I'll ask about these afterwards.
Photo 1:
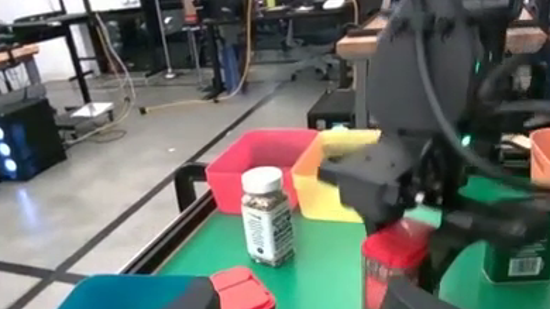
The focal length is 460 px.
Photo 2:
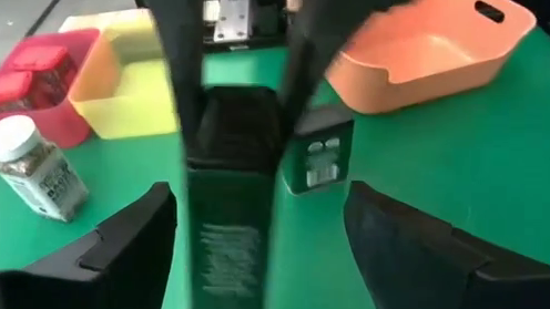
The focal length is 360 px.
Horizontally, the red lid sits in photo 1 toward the right.
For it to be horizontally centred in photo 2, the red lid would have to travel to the right.
